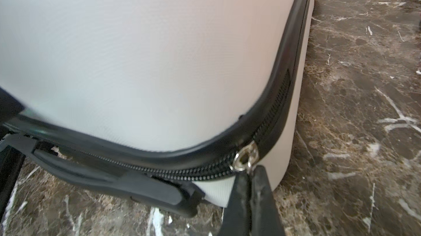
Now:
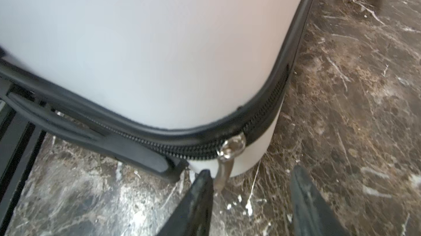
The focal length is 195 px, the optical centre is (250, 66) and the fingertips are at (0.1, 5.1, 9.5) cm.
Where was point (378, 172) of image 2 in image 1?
[339, 154]
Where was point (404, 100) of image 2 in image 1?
[349, 79]
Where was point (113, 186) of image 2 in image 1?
out of view
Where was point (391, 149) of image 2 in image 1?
[346, 128]
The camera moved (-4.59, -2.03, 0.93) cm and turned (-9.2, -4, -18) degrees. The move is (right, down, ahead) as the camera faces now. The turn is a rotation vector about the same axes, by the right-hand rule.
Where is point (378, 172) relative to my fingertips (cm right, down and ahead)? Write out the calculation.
In image 1: (339, 154)
Lens distortion: small
Without the rotation = (339, 154) rotated by (9.2, 4, 18) degrees = (323, 145)
Shift in x = 323 - 378 = -55 px
Pixels from centre = 323 - 250 = 73 px
Depth = (focal length * move right - pixels from centre * move ahead) / shift = (195 * (-4.59) - 73 * 0.93) / (-55) = (-895.05 - 67.89) / (-55) = -962.94 / (-55) = 17.5 cm
Right of the camera: about 11.5 cm
Down from the camera: about 8.9 cm
From the fingertips = (right, down, depth) - fingertips = (11.5, 8.9, 17.5) - (0.1, 5.1, 9.5) = (11.4, 3.8, 8.0) cm
Between the fingers? no
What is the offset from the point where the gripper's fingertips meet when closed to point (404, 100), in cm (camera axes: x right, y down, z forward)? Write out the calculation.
In image 1: (349, 79)
Lens distortion: small
Without the rotation = (349, 79) rotated by (9.2, 4, 18) degrees = (361, 81)
Shift in x = 361 - 404 = -43 px
Pixels from centre = 361 - 250 = 111 px
Depth = (focal length * move right - pixels from centre * move ahead) / shift = (195 * (-4.59) - 111 * 0.93) / (-43) = (-895.05 - 103.23) / (-43) = -998.28 / (-43) = 23.2 cm
Right of the camera: about 18.3 cm
Down from the camera: about 3.8 cm
From the fingertips = (right, down, depth) - fingertips = (18.3, 3.8, 23.2) - (0.1, 5.1, 9.5) = (18.2, -1.3, 13.7) cm
Between the fingers? no
